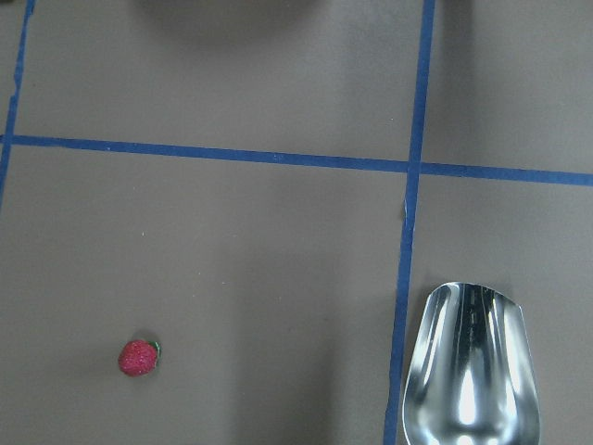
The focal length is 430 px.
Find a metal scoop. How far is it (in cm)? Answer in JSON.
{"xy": [473, 365], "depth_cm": 33.3}
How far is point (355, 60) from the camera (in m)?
0.384
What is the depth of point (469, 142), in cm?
36.4
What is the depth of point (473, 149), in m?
0.363
